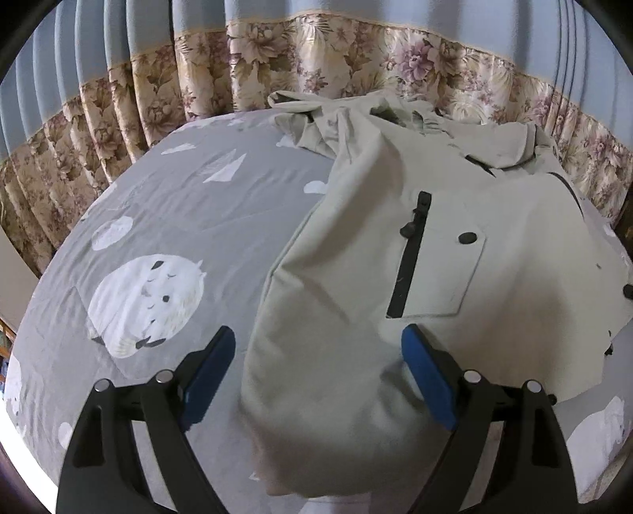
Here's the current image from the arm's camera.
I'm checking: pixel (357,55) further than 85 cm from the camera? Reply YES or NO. NO
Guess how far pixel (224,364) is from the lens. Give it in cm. 9.5 cm
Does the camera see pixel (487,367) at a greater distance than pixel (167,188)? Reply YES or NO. NO
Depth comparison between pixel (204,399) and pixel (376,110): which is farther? Pixel (376,110)
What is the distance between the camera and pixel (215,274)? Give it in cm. 16.2 cm
